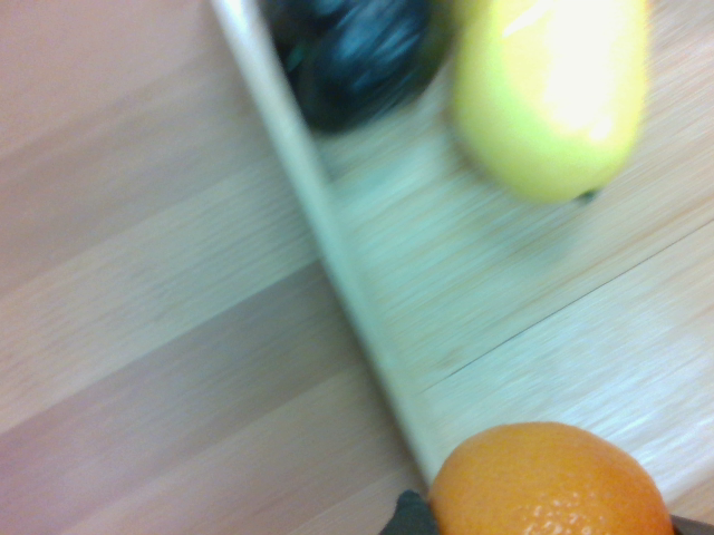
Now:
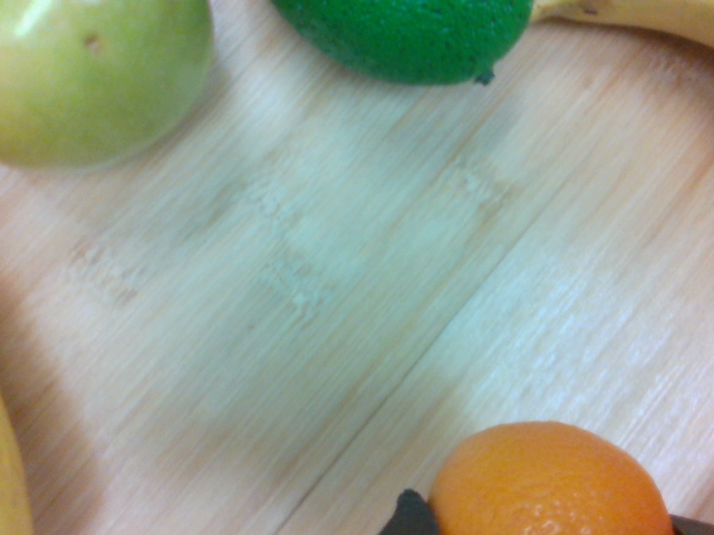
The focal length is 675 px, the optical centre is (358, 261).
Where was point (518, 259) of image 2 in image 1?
out of view
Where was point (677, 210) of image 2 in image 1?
out of view
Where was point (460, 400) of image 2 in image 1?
out of view
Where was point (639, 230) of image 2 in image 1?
out of view
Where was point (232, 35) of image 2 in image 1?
out of view
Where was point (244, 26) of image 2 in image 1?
out of view
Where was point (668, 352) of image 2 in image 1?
out of view
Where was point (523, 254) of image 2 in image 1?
out of view
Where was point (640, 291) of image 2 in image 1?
out of view
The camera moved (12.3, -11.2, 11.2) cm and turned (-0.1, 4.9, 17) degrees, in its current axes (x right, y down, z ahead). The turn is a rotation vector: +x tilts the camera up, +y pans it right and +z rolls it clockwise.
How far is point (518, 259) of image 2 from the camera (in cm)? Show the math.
Same point in image 1: out of view, so can't triangulate
Depth by eye ~ 21.0 cm
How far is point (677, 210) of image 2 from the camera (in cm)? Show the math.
Same point in image 1: out of view, so can't triangulate
Depth by eye ~ 21.8 cm
